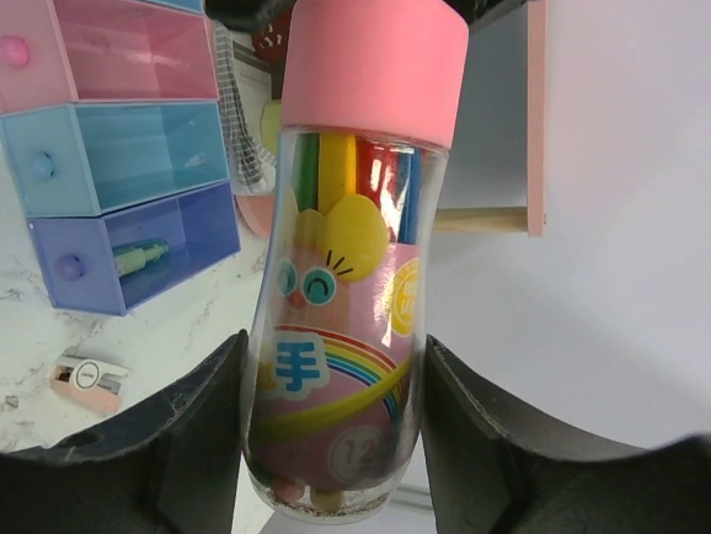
estimated depth of the point at 123,351 (inches):
17
the point at 634,112 range from camera (inches):
23
the point at 581,411 z-depth (inches):
27
camera range to the point at 100,52 (inches):
16
the point at 634,112 distance from the point at 409,425 (inches):
24
the point at 409,425-the point at 223,266 closer to camera:
point at 409,425
